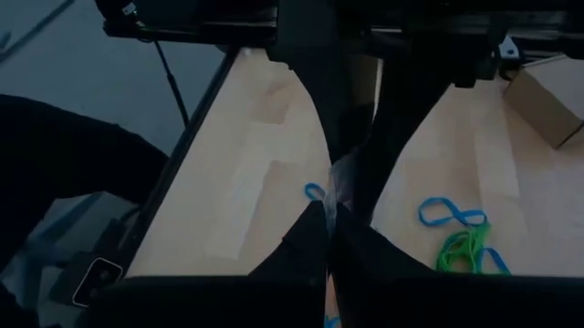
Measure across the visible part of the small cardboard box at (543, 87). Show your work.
Real size ≈ 10.3 cm
Edge pixels: (543, 60), (543, 138)
Size in the image = 138 - 60 = 78 px
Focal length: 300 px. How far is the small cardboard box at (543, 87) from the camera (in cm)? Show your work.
Distance = focal length · real size / size in the image = 300 · 10.3 / 78 = 39.6 cm
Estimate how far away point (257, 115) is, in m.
0.440
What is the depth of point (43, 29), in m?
1.996
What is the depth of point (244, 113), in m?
0.445
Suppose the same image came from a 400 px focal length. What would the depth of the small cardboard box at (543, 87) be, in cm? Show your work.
Distance = focal length · real size / size in the image = 400 · 10.3 / 78 = 52.8 cm
